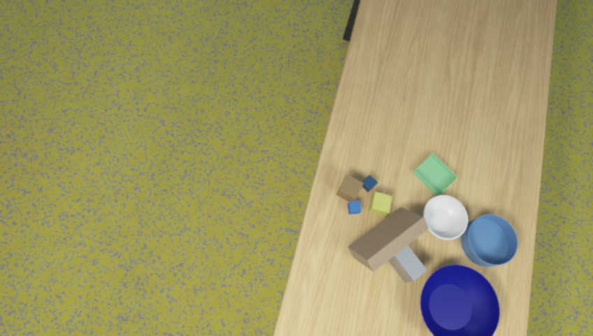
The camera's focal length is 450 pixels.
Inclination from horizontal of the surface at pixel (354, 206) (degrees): 0
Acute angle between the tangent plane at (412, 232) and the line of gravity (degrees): 56
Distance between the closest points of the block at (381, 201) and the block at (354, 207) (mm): 23
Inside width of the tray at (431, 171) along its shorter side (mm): 68
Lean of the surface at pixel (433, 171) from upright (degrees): 90
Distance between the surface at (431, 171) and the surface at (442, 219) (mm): 127
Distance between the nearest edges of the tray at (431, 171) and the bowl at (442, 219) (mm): 10
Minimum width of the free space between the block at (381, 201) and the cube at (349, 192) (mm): 34
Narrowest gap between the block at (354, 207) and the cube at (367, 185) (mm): 38
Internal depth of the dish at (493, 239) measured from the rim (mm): 42
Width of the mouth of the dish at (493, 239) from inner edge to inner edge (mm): 118
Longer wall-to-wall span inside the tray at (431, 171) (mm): 84
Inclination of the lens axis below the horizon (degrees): 72
